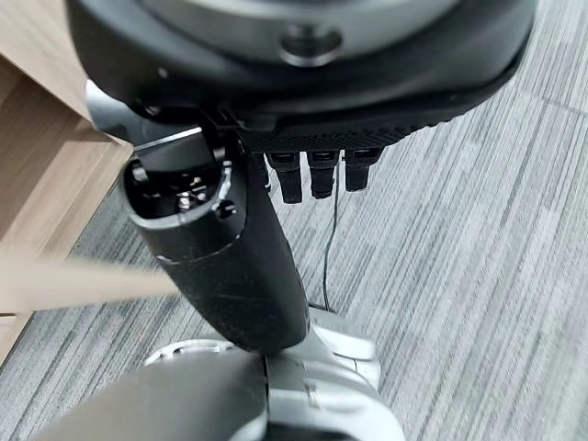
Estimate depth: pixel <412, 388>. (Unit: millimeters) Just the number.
539

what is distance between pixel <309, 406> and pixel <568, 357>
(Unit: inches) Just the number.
27.7

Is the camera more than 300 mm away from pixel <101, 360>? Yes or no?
yes

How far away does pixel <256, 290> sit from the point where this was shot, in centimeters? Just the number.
7.6

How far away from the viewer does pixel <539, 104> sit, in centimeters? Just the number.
66.9

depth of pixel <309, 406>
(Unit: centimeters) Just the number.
11.2

